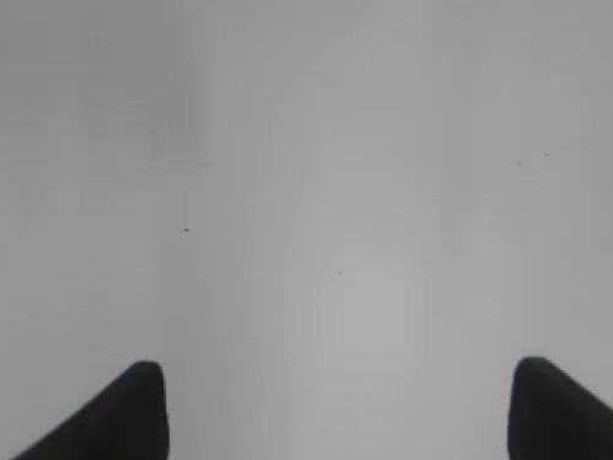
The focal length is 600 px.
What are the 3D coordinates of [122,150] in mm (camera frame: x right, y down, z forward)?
(-76, -33, 255)

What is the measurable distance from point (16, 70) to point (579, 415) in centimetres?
24.6

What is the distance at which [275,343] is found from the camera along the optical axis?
26.4 cm

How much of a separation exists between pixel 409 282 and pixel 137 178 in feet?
0.400

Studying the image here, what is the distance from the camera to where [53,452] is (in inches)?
3.42

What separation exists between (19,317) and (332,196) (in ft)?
0.493

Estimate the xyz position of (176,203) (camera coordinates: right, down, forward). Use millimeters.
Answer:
(-55, -11, 257)

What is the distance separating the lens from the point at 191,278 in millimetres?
262

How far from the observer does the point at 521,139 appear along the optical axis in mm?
236

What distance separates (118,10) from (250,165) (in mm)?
80

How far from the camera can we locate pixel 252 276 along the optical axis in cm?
25.9

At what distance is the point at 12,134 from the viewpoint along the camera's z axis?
25.9 cm

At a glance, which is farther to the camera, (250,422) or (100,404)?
(250,422)

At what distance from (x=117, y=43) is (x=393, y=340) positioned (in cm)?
16.7

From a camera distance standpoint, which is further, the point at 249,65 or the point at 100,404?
the point at 249,65

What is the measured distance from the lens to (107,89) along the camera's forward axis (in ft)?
0.823

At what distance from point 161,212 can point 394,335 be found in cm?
11.2

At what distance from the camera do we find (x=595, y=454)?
85 mm

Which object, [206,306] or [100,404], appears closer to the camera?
[100,404]

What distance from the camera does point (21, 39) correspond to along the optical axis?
0.823ft

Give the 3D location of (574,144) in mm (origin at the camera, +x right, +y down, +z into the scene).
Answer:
(104, -33, 234)
